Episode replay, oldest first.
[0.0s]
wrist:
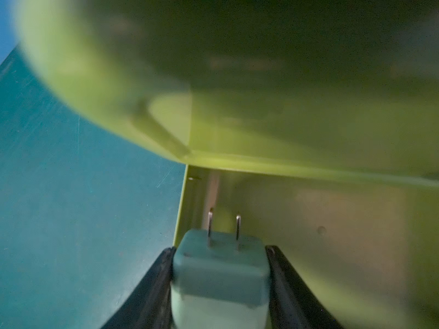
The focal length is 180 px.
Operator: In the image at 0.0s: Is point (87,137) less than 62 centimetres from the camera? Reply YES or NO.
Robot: YES.
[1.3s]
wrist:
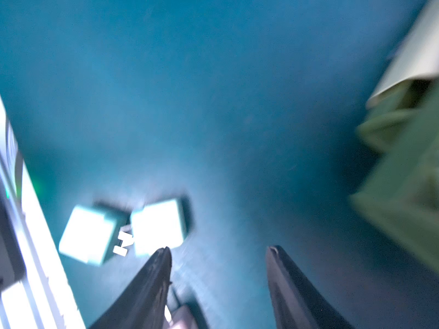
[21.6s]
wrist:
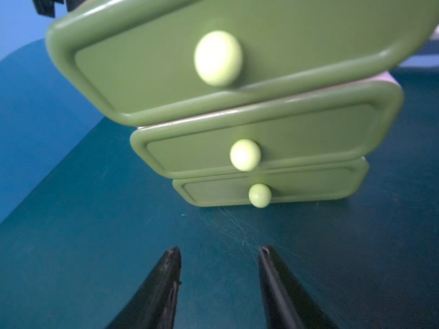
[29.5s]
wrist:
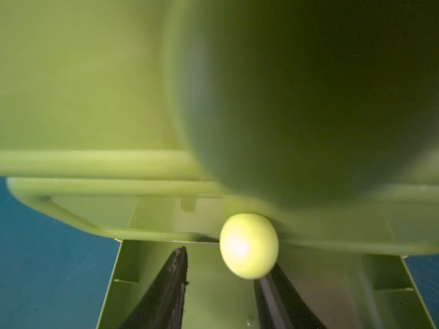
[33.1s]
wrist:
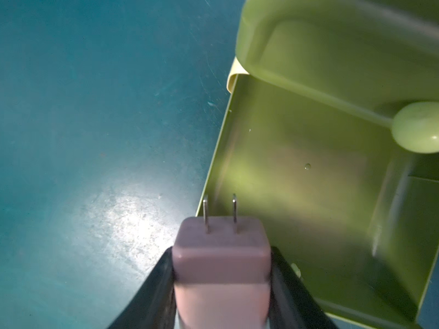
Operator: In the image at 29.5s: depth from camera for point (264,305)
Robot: About 8.5 centimetres.
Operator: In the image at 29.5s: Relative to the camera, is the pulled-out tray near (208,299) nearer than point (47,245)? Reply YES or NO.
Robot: YES.
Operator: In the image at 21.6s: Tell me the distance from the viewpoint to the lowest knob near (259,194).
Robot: About 18.7 centimetres.
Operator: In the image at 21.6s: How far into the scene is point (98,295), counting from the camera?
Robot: About 23.4 centimetres.
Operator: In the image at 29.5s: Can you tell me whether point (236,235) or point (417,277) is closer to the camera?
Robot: Point (236,235).
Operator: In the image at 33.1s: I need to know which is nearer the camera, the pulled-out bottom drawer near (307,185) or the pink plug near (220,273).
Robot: The pink plug.
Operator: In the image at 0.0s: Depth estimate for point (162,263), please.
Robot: About 8.4 centimetres.
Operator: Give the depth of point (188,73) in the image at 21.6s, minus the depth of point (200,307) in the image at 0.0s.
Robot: 2.5 centimetres.
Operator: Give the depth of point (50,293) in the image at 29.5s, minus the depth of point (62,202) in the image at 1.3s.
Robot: -3.3 centimetres.
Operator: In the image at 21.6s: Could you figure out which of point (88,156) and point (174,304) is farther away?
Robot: Point (88,156).
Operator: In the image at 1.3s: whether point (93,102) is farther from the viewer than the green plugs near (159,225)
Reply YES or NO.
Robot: YES.
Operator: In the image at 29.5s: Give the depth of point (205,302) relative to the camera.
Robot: About 15.6 centimetres.
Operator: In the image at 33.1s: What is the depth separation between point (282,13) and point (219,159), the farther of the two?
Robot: About 12.0 centimetres.
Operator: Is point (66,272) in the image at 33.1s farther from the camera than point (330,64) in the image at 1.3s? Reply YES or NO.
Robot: NO.
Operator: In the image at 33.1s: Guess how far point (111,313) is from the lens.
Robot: About 19.7 centimetres.
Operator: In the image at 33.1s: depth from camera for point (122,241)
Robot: About 19.6 centimetres.
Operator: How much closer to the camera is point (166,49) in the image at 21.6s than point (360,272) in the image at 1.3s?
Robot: 10.9 centimetres.
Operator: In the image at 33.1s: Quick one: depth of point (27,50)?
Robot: About 18.7 centimetres.
